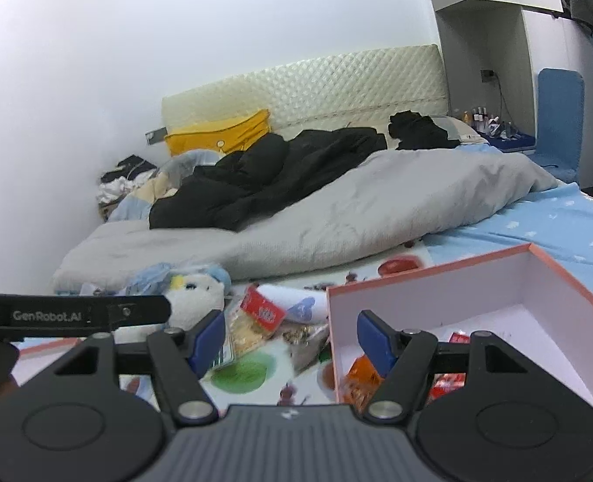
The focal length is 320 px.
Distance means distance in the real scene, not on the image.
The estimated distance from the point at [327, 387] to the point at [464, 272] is 10.2 inches.
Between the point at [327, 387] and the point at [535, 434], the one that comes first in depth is the point at [535, 434].
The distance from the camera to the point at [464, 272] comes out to 16.9 inches.
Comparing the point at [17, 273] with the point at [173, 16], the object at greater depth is the point at [173, 16].
